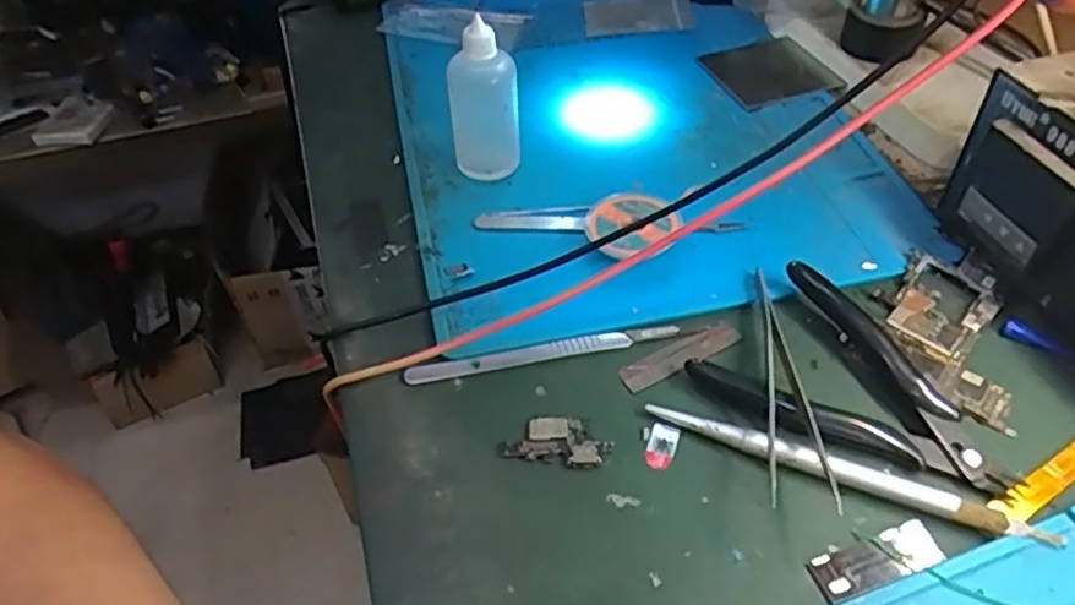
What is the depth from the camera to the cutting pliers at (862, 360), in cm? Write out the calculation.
Edges: (787, 267), (1007, 489)
Real span across the line of sight ≈ 12.1 cm
Span in pixels = √((1007 − 787)² + (489 − 267)²) = 313 px
Focal length ≈ 780 px
Depth = focal length × real span ÷ span in pixels = 780 × 12.1 ÷ 313 = 30.2 cm
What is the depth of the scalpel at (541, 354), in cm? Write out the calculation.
Edges: (402, 379), (680, 328)
Real span across the line of sight ≈ 12.0 cm
Span in pixels = √((680 − 402)² + (379 − 328)²) = 283 px
Depth = focal length × real span ÷ span in pixels = 780 × 12.0 ÷ 283 = 33.1 cm
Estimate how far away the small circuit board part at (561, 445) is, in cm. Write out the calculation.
Edges: (497, 446), (603, 461)
Real span across the line of sight ≈ 4.2 cm
Span in pixels = √((603 − 497)² + (461 − 446)²) = 107 px
Depth = focal length × real span ÷ span in pixels = 780 × 4.2 ÷ 107 = 30.6 cm
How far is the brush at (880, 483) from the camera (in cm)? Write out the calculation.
Edges: (647, 406), (1063, 545)
Real span across the line of sight ≈ 15.9 cm
Span in pixels = √((1063 − 647)² + (545 − 406)²) = 439 px
Depth = focal length × real span ÷ span in pixels = 780 × 15.9 ÷ 439 = 28.3 cm
